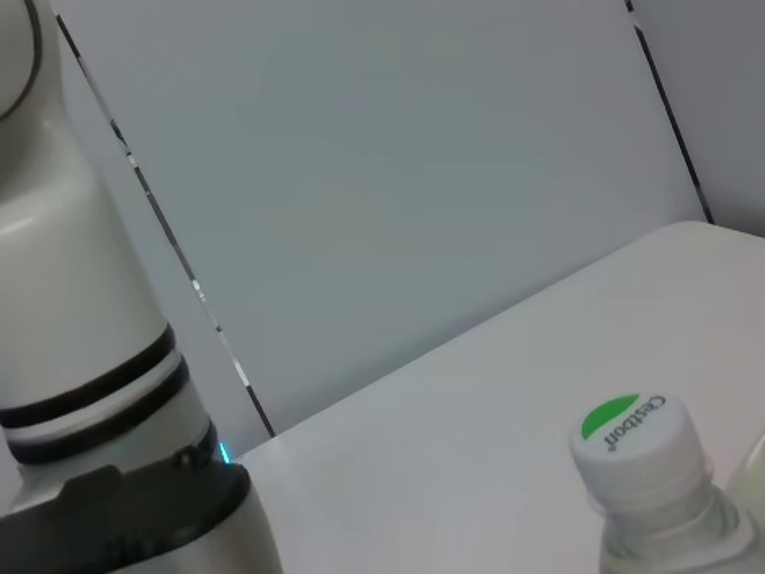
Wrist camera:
required jaw opening for the bottle cap (cm): 3
camera range to the bottle cap (cm): 25
